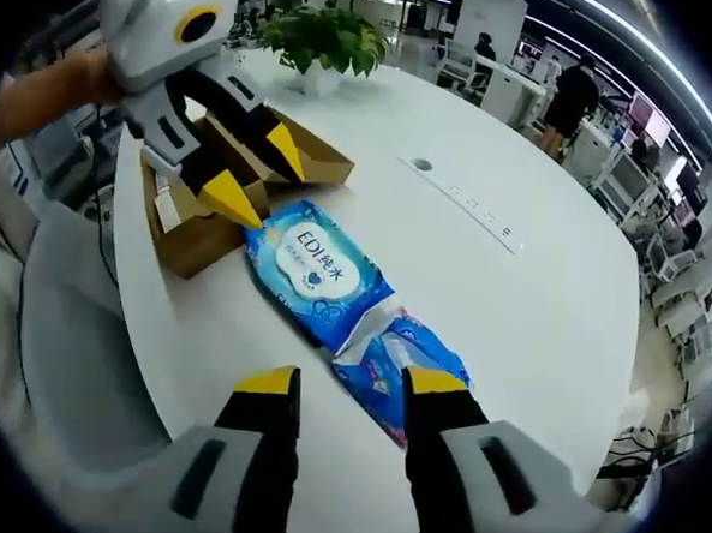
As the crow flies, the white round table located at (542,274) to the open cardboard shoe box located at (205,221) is 52.5 cm.
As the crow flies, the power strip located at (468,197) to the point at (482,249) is 12.4 cm.
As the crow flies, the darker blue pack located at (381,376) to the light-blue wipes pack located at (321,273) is 13.0 cm.
